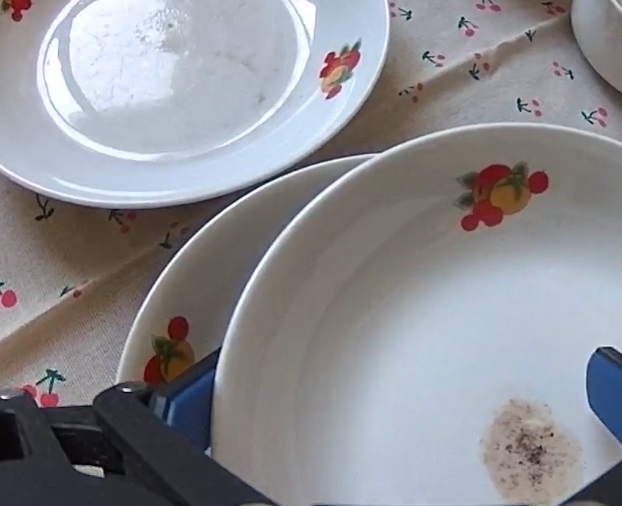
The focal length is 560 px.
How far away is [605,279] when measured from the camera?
0.165 m

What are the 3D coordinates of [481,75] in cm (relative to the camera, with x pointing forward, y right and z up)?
(23.7, 7.6, 8.0)

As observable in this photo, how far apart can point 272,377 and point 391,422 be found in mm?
37

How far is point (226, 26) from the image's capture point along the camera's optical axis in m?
0.232

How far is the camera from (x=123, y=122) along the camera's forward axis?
0.682 ft

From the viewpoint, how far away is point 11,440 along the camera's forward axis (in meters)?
0.090

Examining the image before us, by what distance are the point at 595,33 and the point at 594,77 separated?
0.106 ft

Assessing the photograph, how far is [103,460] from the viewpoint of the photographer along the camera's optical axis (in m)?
0.094

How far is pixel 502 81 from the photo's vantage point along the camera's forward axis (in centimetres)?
24.0

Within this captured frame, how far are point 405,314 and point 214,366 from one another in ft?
0.193

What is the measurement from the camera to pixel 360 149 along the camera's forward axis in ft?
0.705

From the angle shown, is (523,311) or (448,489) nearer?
(448,489)

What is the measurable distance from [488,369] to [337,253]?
5.6 centimetres

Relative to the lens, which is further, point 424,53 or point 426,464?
point 424,53

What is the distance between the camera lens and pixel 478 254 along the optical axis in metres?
0.165

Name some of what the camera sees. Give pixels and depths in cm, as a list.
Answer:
- white plate [502, 316]: 16.2 cm
- brownish speckled stain [528, 449]: 14.6 cm

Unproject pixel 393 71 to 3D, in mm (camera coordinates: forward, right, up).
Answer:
(235, 34, 79)

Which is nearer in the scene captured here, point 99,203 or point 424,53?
point 99,203
